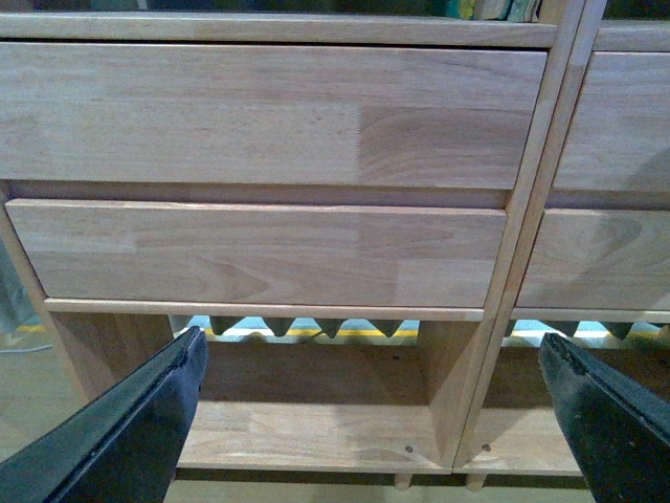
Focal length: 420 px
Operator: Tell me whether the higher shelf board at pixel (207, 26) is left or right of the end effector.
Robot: Left
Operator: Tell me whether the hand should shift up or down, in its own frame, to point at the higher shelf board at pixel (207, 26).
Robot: Up
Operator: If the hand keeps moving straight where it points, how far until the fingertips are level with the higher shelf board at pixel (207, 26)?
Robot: 32.7cm
